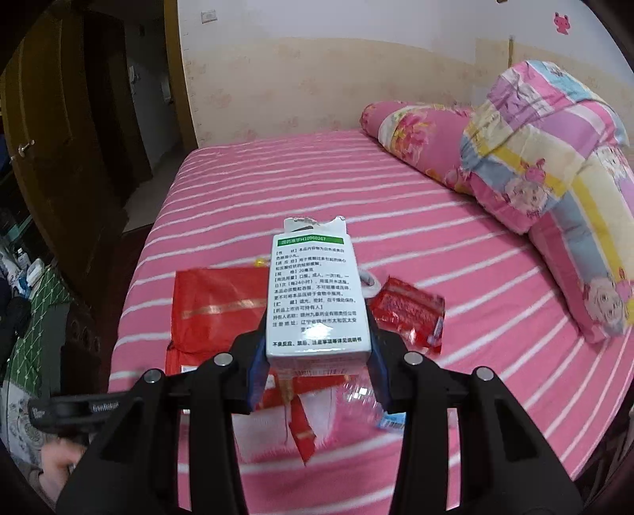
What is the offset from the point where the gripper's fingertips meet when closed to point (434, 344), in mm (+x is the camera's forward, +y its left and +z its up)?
(146, -150, -79)

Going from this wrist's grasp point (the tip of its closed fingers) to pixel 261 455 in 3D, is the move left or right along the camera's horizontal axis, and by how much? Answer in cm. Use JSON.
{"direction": "left", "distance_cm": 6.1}

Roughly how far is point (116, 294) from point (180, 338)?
1296 millimetres

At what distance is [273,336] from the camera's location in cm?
9.1

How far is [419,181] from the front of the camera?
63.4cm

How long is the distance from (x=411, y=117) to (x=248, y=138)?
0.974m

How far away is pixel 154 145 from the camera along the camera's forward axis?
224.8cm

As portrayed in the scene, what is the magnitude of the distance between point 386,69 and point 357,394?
1.685 m

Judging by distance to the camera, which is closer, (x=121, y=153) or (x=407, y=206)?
(x=407, y=206)

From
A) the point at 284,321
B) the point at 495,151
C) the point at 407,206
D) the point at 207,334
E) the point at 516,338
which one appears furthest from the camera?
the point at 407,206

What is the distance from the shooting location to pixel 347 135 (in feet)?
3.336

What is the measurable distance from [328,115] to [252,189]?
100.9 centimetres

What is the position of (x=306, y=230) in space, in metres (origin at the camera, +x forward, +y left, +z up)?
(0.131, 0.006, 0.013)

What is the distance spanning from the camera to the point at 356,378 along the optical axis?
26.3 cm

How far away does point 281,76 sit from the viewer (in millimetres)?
1096

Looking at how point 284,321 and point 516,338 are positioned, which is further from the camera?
point 516,338

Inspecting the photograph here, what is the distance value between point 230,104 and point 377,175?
100.6 cm

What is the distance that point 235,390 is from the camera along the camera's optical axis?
0.065 metres

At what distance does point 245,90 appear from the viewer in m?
1.098

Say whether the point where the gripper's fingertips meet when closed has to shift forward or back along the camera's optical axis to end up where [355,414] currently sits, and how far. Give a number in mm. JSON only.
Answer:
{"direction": "forward", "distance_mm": 101}

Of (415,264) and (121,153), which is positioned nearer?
(415,264)

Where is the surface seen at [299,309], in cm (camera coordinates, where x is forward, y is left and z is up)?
(9.9, 0.8, -2.3)

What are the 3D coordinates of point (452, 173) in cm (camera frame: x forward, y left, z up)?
(56.0, -36.2, 21.8)

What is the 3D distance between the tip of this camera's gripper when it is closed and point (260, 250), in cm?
32.6

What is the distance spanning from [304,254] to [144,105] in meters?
3.106

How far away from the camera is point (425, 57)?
3.773ft

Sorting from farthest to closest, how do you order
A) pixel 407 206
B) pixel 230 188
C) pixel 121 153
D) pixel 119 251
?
pixel 121 153 → pixel 119 251 → pixel 230 188 → pixel 407 206
